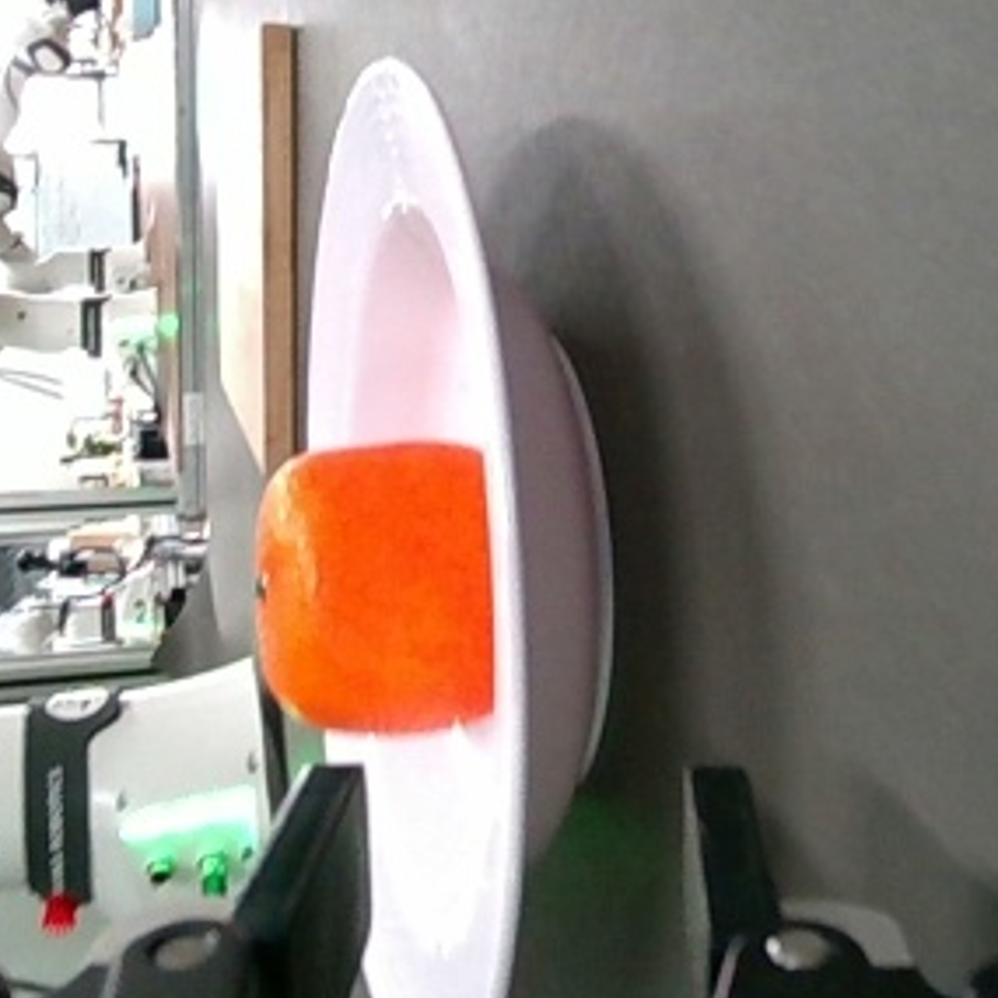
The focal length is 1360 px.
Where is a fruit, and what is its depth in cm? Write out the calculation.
Pixel: (383, 593)
Endpoints: (368, 447), (380, 734)
Size in pixels = √((380 − 368)² + (734 − 447)²) = 287 px
Real size ≈ 5.9 cm
Distance = focal length × real size ÷ size in pixels = 1360 × 5.9 ÷ 287 = 28.0 cm
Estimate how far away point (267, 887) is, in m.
0.132
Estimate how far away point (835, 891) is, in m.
0.183
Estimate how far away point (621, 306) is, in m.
0.253
